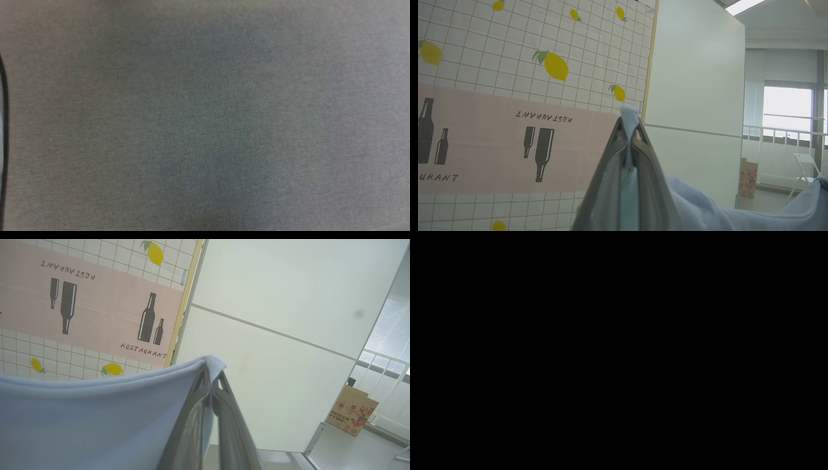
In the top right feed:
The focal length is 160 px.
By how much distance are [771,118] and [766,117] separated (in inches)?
3.50

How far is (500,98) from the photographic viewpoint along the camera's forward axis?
48.1cm

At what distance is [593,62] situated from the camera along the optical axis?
617 millimetres

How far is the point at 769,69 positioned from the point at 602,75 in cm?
388.8

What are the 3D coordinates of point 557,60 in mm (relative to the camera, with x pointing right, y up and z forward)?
(-237, 176, 555)

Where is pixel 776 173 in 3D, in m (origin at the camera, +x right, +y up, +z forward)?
(2.794, -1.154, 2.710)

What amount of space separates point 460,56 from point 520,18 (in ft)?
0.699

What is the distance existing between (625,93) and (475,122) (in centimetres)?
52.1

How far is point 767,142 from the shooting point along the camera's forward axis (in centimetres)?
287.9

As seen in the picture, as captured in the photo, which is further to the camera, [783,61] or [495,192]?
[783,61]

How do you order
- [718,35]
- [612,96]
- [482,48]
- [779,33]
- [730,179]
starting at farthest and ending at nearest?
[779,33] > [730,179] > [718,35] > [612,96] > [482,48]

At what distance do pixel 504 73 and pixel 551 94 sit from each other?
15.4cm

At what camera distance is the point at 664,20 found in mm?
809

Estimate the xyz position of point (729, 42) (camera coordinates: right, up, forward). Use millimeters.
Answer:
(803, 515, 1160)

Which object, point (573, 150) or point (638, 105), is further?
point (638, 105)

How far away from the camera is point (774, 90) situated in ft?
9.898

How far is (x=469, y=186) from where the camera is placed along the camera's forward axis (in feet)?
1.468

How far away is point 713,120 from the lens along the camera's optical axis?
1152 mm

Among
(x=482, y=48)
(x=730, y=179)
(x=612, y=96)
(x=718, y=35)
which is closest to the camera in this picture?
(x=482, y=48)

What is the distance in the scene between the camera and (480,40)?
45.3cm

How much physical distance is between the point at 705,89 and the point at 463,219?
4.431 feet

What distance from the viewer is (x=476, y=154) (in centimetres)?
45.5

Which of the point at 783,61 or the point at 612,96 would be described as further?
the point at 783,61
